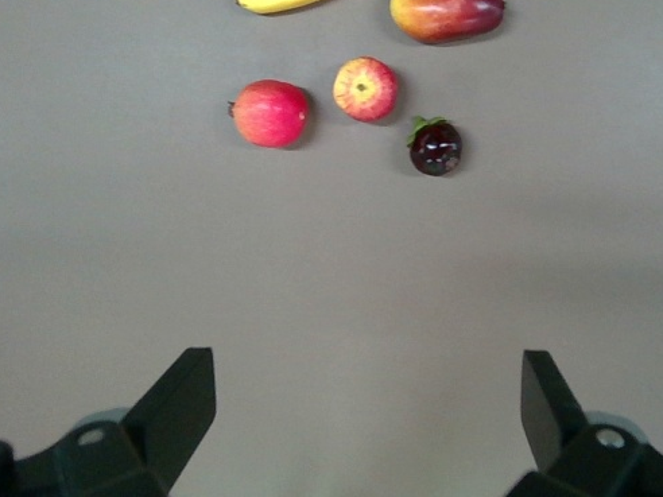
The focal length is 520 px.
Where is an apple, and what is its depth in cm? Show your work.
Pixel: (364, 86)
Opposite edges: (334, 81), (396, 96)
Apparent size = sqrt((396 - 334)^2 + (96 - 81)^2) = 64 px
Actual size: about 6.7 cm
Depth = focal length * actual size / apparent size = 520 * 6.7 / 64 = 54.4 cm
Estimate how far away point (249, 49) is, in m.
0.62
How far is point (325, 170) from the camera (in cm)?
62.8
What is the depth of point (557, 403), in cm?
12.0
